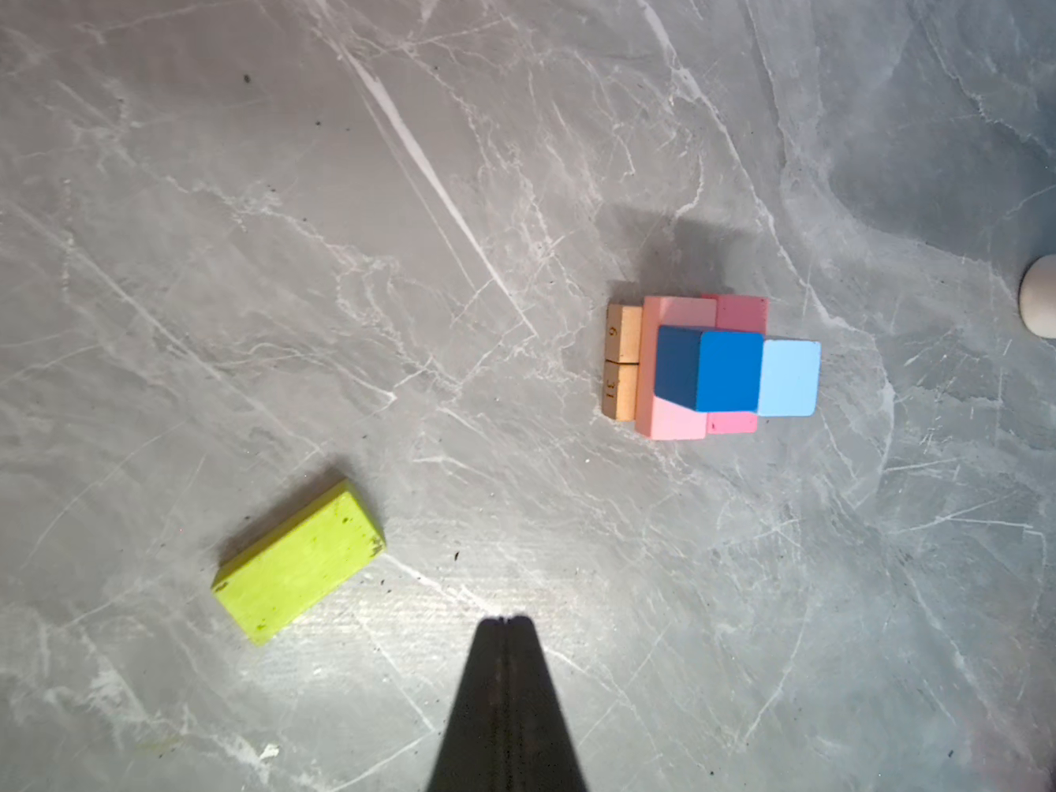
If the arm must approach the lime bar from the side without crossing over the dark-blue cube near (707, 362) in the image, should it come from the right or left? left
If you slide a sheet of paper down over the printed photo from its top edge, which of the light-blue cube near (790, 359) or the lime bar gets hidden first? the light-blue cube
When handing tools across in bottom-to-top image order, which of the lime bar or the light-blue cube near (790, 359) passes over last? the light-blue cube
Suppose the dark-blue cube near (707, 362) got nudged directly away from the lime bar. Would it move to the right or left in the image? right
